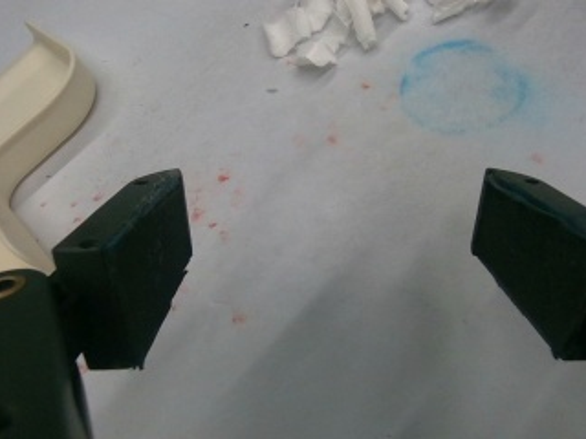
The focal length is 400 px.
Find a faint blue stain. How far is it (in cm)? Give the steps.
Location: (464, 88)
Opposite edges: (402, 98), (522, 74)
Span in pixels = sqrt((522 - 402)^2 + (98 - 74)^2) = 122 px
Physical span: about 4.4 cm
Distance = focal length * physical span / span in pixels = 400 * 4.4 / 122 = 14.4 cm
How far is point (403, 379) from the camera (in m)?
0.106
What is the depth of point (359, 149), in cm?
14.7
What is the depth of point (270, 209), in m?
0.144
